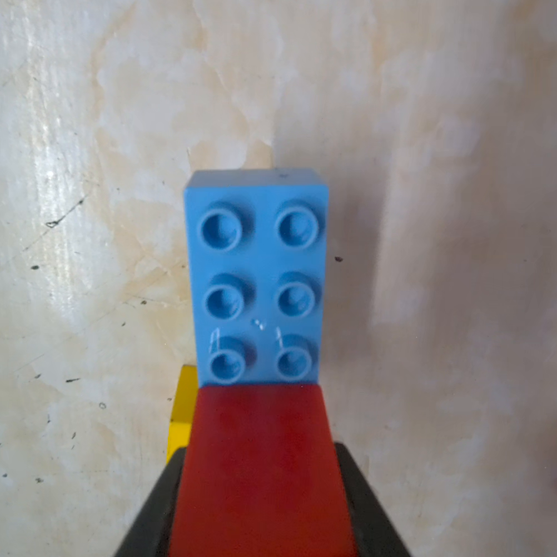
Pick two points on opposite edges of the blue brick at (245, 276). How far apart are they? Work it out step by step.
True size ≈ 3.0 cm
Opposite edges: (190, 278), (323, 274)
Apparent size = √((323 − 190)² + (278 − 274)²) = 133 px
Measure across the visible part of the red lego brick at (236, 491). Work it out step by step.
True size ≈ 3.2 cm
Opposite edges: (178, 490), (344, 493)
Apparent size = √((344 − 178)² + (493 − 490)²) = 166 px
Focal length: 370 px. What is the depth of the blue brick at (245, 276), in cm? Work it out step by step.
Distance = focal length × true size ÷ apparent size = 370 × 3.0 ÷ 133 = 8.3 cm
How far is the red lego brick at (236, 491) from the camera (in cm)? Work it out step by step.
Distance = focal length × true size ÷ apparent size = 370 × 3.2 ÷ 166 = 7.1 cm
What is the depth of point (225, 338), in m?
0.089
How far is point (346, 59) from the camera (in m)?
0.126
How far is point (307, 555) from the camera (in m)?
0.062
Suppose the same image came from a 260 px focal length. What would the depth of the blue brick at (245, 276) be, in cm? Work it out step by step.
Distance = focal length × true size ÷ apparent size = 260 × 3.0 ÷ 133 = 5.9 cm
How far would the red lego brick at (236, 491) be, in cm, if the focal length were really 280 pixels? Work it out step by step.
Distance = focal length × true size ÷ apparent size = 280 × 3.2 ÷ 166 = 5.4 cm
